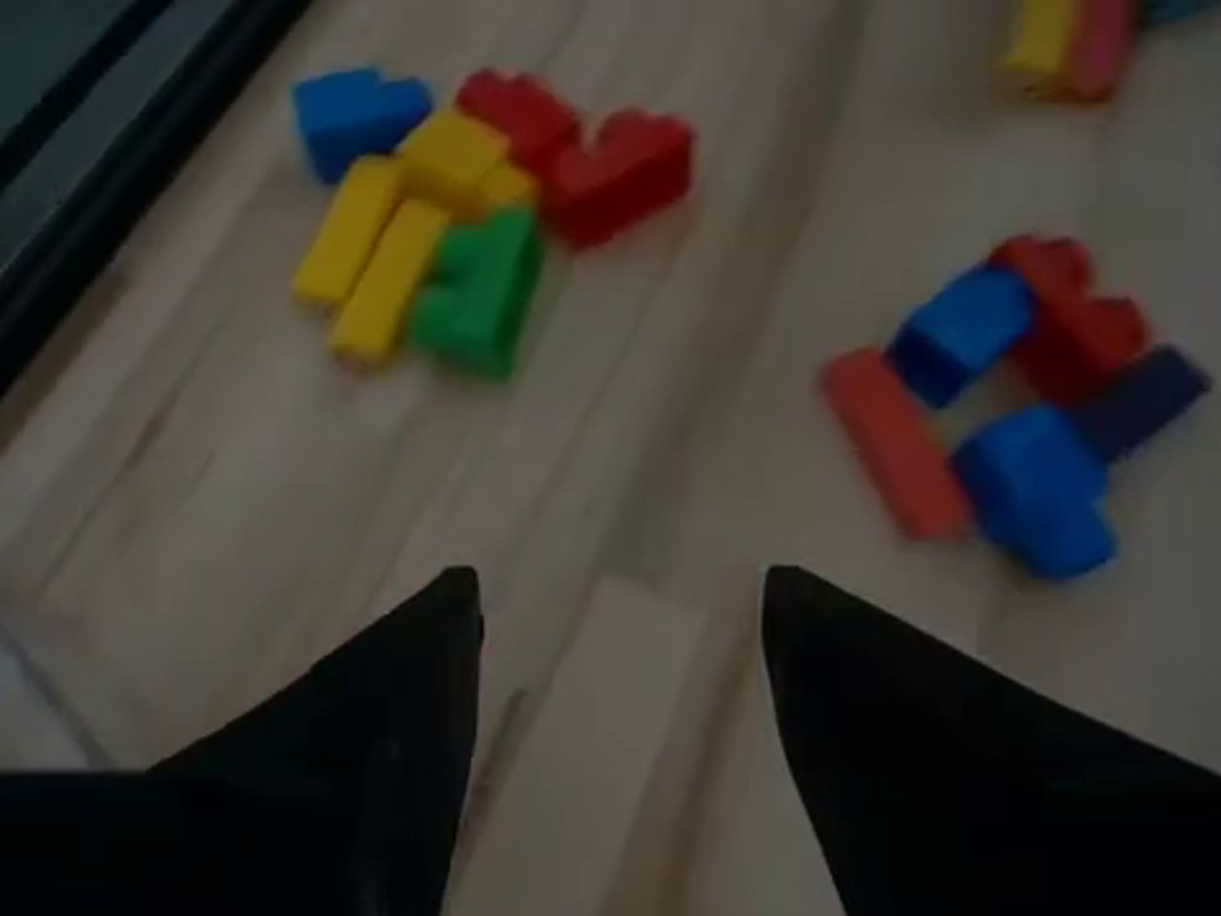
If the image centre were the origin and the x-axis pointed right, would the blue brick at (966, 328)'s x value be positive or negative?
Answer:
positive
If the robot shifts sideways to the camera's right, does it go away from or toward the blue brick at (966, 328)?
Answer:
toward
